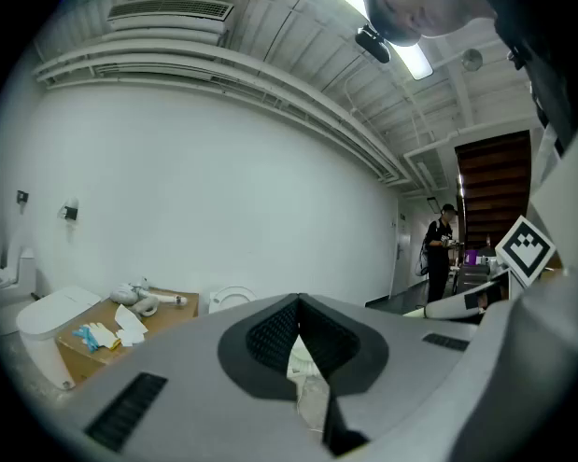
[request] Of the two, the surface at (276, 176) and the surface at (366, 256), which is closest to the camera?
[reply] The surface at (276, 176)
[request] What depth does the camera see the surface at (234, 228) at?
[reply] 113 centimetres
[request] what depth is the surface at (406, 281) at
[reply] 276 centimetres
[request] When you look at this picture and think about how far things are from the camera, which would you say is nearer, the surface at (348, 271) or the surface at (228, 235)?
[reply] The surface at (228, 235)
